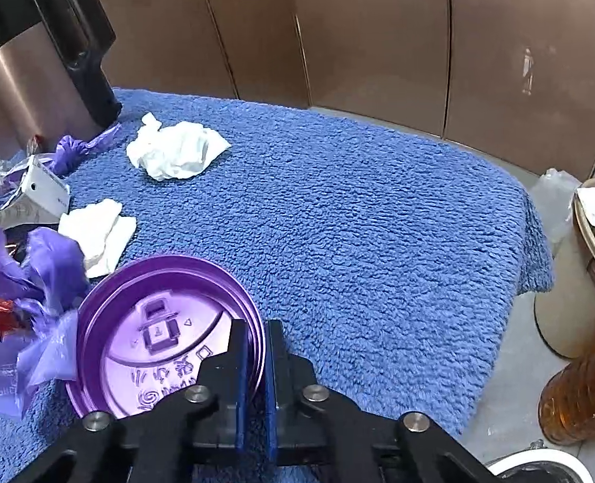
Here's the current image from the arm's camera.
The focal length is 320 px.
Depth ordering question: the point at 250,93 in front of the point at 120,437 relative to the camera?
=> no
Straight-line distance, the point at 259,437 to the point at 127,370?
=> about 6.3 centimeters
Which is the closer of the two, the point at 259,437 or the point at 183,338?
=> the point at 259,437
